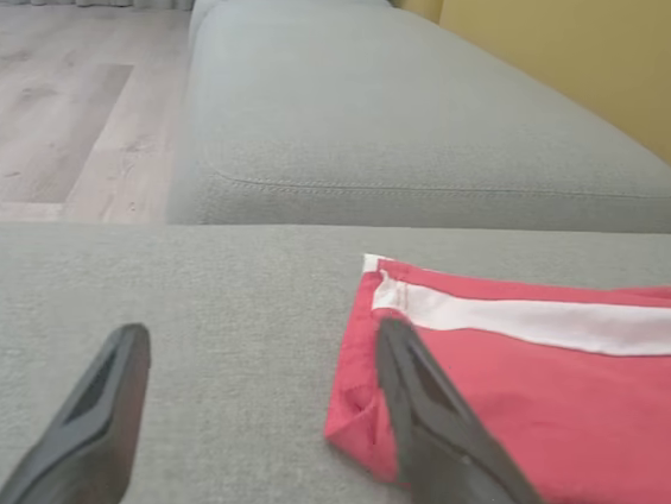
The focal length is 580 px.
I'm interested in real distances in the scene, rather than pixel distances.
- What's the distance between the spot at 233,268 and the spot at 1,24?
- 298 centimeters
- How far is the spot at 233,268 from me, looking through this camera?
- 33 centimeters
- Find the depth of the spot at 472,489.
- 7 centimeters
- Can you tell how far the spot at 599,35 is from the camera?
- 91 centimeters
- How far away from the viewer does the spot at 73,307 sit?
- 28 centimeters
- The spot at 282,498 or the spot at 1,24: which one is farther away from the camera?
- The spot at 1,24
- How far off is the spot at 146,107 from whoever took this picture?
- 176 centimeters
